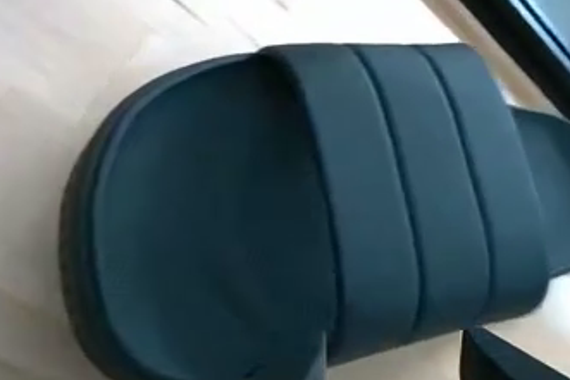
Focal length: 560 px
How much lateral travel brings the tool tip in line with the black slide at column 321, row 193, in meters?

Probably 0.02m to the left.

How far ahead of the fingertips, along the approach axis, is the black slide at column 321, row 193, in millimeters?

Around 38mm to go.

